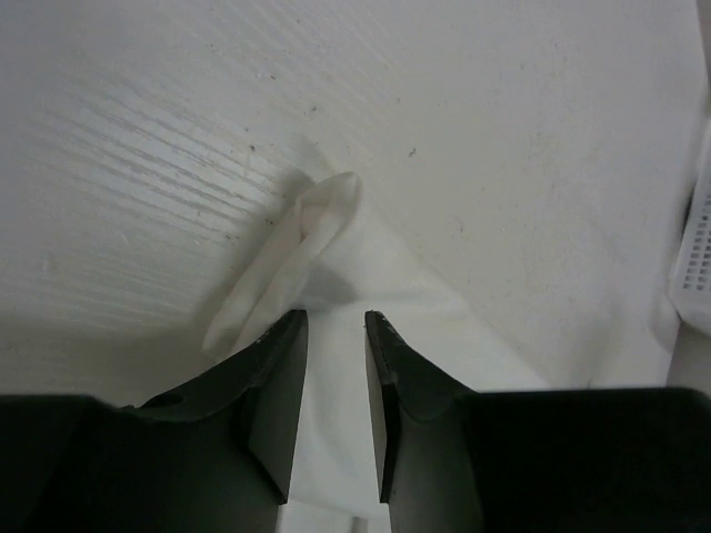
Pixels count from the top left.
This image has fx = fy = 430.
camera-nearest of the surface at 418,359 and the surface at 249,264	the surface at 418,359
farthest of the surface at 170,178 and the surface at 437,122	the surface at 437,122
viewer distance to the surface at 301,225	0.146 metres
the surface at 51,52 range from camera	0.100 metres
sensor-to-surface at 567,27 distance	0.271 metres
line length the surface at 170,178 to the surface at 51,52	0.038 metres
